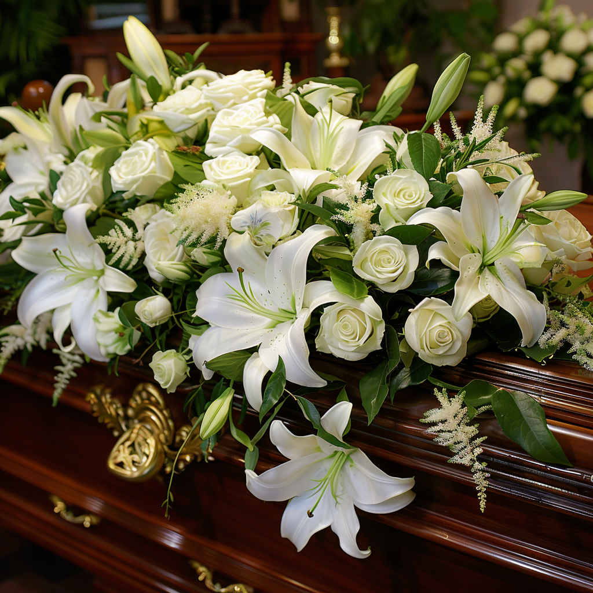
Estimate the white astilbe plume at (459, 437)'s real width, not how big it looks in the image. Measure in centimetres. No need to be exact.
about 6 centimetres
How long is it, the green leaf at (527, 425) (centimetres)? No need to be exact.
about 9 centimetres
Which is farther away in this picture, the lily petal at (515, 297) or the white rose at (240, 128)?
the white rose
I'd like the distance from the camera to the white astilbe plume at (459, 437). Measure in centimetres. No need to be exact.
about 80 centimetres
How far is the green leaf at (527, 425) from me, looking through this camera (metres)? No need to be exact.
about 0.79 metres
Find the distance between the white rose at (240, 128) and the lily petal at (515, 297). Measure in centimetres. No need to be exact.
about 36 centimetres
